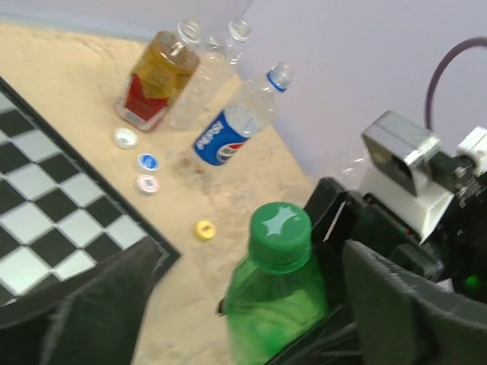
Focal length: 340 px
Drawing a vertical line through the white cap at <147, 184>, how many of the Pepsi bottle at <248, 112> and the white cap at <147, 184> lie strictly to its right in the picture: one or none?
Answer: One.
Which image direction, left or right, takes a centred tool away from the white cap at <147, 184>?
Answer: Right.
